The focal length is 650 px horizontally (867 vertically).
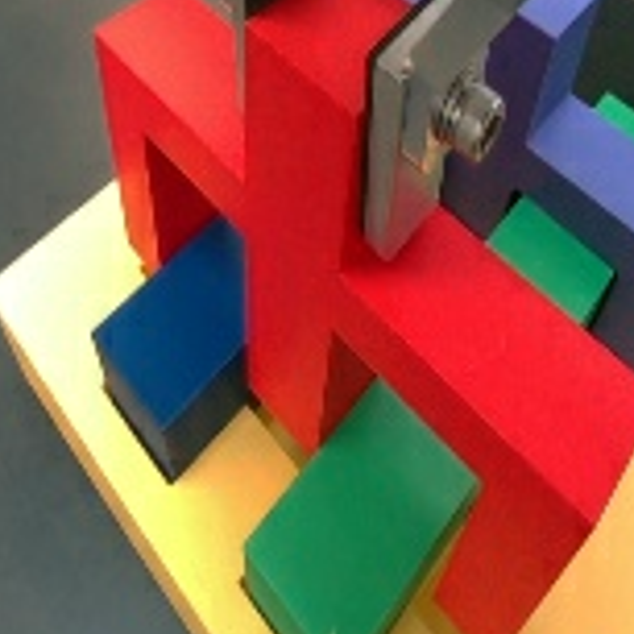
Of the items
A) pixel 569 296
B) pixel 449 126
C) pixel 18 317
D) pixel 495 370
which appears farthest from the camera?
pixel 18 317

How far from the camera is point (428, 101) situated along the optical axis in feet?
0.348

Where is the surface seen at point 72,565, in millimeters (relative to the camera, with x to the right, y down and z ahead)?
(-96, 73, 253)

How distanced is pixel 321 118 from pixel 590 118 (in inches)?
5.81

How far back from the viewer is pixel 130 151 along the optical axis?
0.196m

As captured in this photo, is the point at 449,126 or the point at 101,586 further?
the point at 101,586

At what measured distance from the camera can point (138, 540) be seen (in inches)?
9.02

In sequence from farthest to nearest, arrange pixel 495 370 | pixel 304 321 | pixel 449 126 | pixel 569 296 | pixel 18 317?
1. pixel 18 317
2. pixel 569 296
3. pixel 304 321
4. pixel 495 370
5. pixel 449 126

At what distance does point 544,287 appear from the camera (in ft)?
0.710

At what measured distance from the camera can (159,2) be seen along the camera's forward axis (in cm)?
18.3

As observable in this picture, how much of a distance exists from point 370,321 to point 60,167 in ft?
0.855

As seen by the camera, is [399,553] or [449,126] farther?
[399,553]

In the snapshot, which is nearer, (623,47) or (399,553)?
(399,553)

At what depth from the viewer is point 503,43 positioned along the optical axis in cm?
21.2

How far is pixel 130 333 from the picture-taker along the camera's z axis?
20.5 centimetres

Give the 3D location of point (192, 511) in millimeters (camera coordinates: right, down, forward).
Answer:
(-40, 47, 208)

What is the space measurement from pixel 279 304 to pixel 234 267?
0.055 meters

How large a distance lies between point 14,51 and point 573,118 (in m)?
0.322

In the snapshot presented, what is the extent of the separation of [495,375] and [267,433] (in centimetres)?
10.6

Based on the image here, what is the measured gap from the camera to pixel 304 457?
0.758 ft

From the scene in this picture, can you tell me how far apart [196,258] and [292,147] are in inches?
3.71

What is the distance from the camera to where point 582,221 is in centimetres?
22.2

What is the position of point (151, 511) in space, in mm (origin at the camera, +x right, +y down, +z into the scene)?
(-53, 47, 208)
